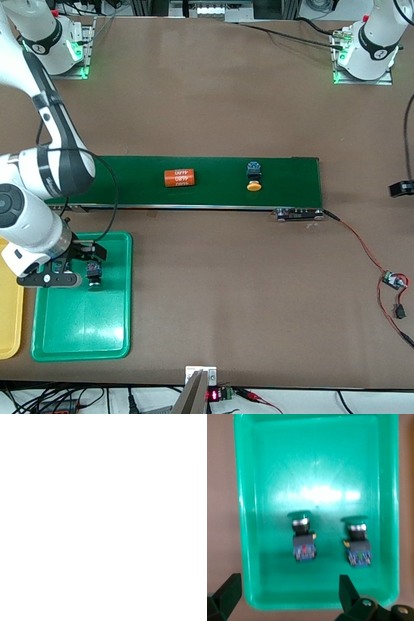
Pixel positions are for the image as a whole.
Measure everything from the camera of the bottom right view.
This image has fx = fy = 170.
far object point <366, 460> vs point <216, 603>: Point <366, 460>
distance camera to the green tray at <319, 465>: 28 cm
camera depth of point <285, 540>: 29 cm
